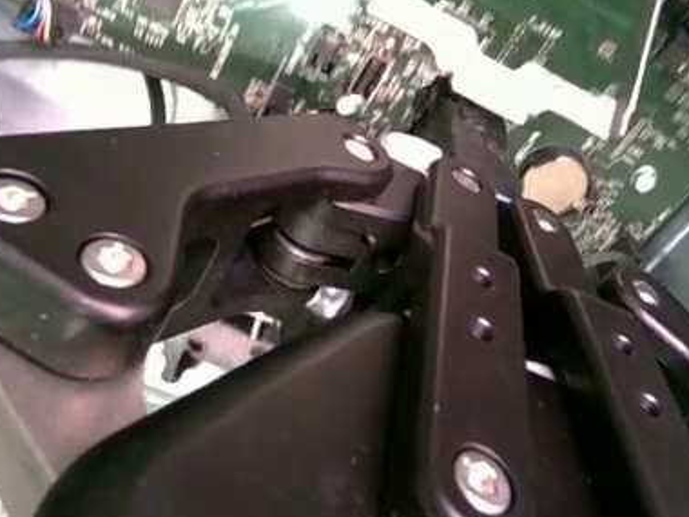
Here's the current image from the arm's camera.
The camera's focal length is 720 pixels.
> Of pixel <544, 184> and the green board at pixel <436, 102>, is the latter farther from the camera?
no
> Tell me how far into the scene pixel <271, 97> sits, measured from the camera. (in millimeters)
208 mm
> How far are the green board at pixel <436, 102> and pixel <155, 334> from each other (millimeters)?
105 mm
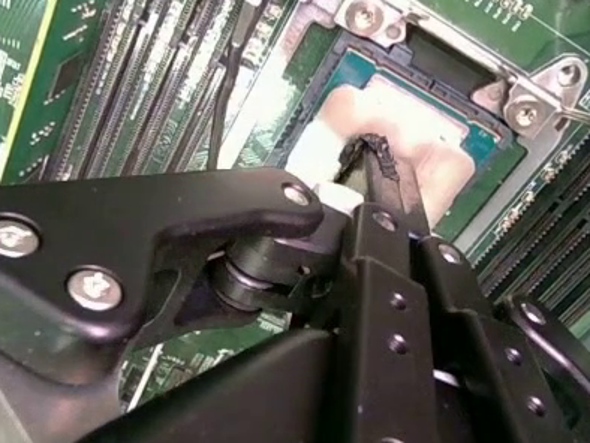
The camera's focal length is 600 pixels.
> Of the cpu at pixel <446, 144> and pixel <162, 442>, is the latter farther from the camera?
no
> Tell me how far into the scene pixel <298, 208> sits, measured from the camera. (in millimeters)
113 mm
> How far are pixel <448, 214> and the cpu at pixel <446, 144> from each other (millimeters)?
26 mm
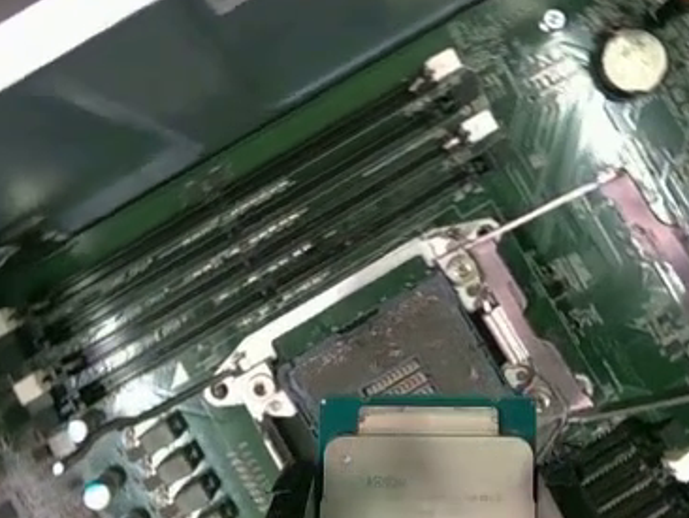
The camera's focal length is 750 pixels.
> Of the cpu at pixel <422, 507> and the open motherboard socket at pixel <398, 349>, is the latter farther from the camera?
yes
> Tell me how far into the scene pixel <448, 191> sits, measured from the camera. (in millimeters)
225 mm
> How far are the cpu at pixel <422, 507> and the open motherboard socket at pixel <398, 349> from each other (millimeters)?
79 mm
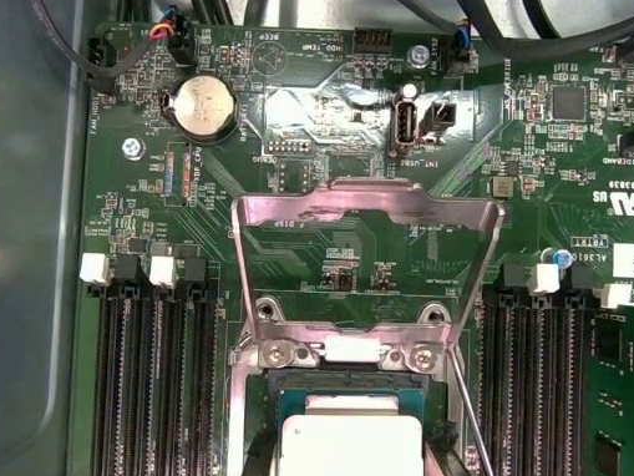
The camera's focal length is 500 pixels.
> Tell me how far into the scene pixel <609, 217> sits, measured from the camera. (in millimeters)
166 mm
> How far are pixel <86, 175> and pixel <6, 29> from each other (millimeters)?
50 mm
